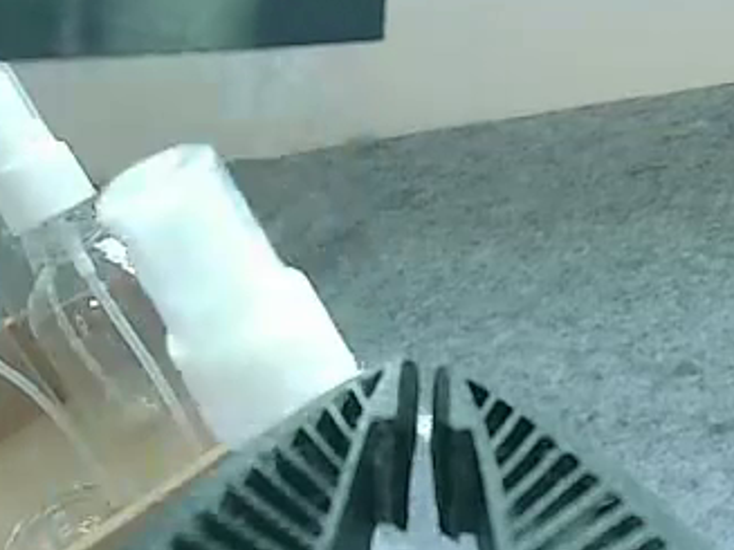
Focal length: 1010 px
Q1. Nearer to camera: the point at <290, 429>, or the point at <481, 236>?
A1. The point at <290, 429>

Q2. What is the distance between the camera and the point at <485, 88>? Round it.
A2. 19 in

Q3. The point at <485, 88> and the point at <290, 429>: distance? Round it.
A3. 15 in

Q4. What's the camera depth reading for the point at <216, 122>? Round it.
A4. 22 in

Q5. Can you tell how far the point at <86, 113> is from the camera? Round it.
A5. 23 in

Q6. What is the Euclidean distance between the point at <86, 113> and the point at <524, 84>? Round it.
A6. 10 in

Q7. More than 7.7 in between the camera and the point at <524, 84>? True or false?
A7. True

